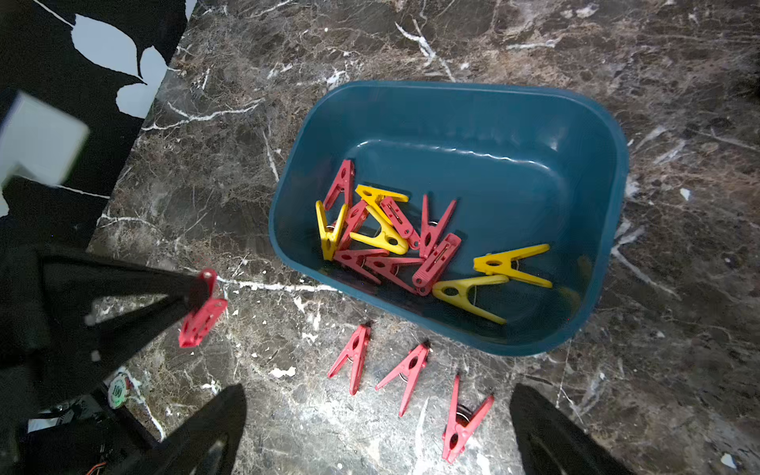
Q: Without any mirroring error, which side of the gripper does the yellow clothespin at (460, 285) show up on in the camera image, right or left?
A: Right
Q: Cutting away the image from the top down, is the yellow clothespin at (460, 285) gone before the red clothespin at (410, 367)?
A: Yes
